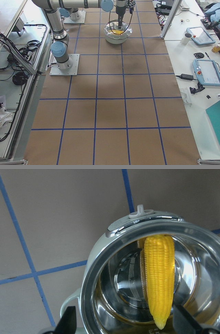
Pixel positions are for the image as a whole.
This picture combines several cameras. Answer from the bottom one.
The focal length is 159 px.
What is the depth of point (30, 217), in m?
0.32
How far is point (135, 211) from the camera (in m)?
0.32
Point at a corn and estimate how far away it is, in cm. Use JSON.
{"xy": [160, 279], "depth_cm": 25.7}
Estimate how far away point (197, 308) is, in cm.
27.3
